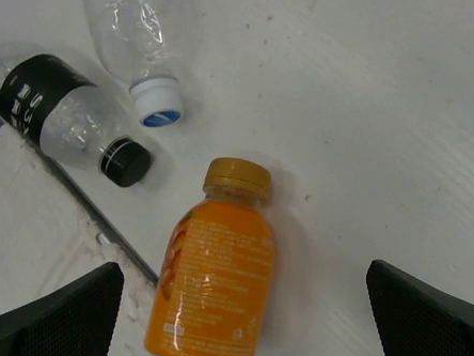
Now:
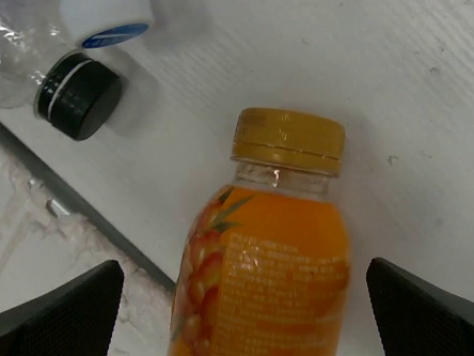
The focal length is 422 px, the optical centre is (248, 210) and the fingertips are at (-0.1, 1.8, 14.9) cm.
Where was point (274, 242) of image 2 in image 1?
[215, 222]
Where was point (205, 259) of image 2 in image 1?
[176, 236]
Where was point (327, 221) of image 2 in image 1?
[251, 218]
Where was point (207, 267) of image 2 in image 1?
[177, 240]
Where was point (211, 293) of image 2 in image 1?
[177, 253]
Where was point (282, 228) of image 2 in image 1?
[221, 216]
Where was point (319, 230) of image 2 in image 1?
[244, 221]
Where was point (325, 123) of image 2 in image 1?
[257, 166]
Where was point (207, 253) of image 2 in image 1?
[178, 233]
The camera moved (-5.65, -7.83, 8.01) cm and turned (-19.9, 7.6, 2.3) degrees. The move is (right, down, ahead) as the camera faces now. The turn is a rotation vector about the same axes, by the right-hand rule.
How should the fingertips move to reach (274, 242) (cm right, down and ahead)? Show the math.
In image 1: (215, 222)
Lens distortion: small
With the camera's turn undone = (215, 222) rotated by (19.9, -7.6, -2.3) degrees = (151, 72)
Shift in y = 72 - 242 = -170 px
Pixels from centre = 72 - 210 = -138 px
Depth = (focal length * move down - pixels from centre * move ahead) / shift = (422 * (-7.83) - (-138) * 8.01) / (-170) = (-3304.26 - (-1105.38)) / (-170) = -2198.88 / (-170) = 12.9 cm
Right of the camera = (x - centre x) * depth / focal length = (274 - 248) * 12.9 / 422 = 0.8 cm
Down from the camera = (y - centre y) * depth / focal length = (242 - 210) * 12.9 / 422 = 1.0 cm
From the fingertips = (right, down, depth) - fingertips = (0.8, 1.0, 12.9) - (-0.1, 1.8, 14.9) = (0.9, -0.8, -2.0) cm
Between the fingers? no
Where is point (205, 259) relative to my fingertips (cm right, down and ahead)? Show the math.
In image 1: (176, 236)
Lens distortion: small
With the camera's turn undone = (176, 236) rotated by (19.9, -7.6, -2.3) degrees = (110, 89)
Shift in y = 89 - 259 = -170 px
Pixels from centre = 89 - 210 = -121 px
Depth = (focal length * move down - pixels from centre * move ahead) / shift = (422 * (-7.83) - (-121) * 8.01) / (-170) = (-3304.26 - (-969.21)) / (-170) = -2335.05 / (-170) = 13.7 cm
Right of the camera = (x - centre x) * depth / focal length = (205 - 248) * 13.7 / 422 = -1.4 cm
Down from the camera = (y - centre y) * depth / focal length = (259 - 210) * 13.7 / 422 = 1.6 cm
From the fingertips = (right, down, depth) - fingertips = (-1.4, 1.6, 13.7) - (-0.1, 1.8, 14.9) = (-1.3, -0.2, -1.2) cm
Between the fingers? maybe
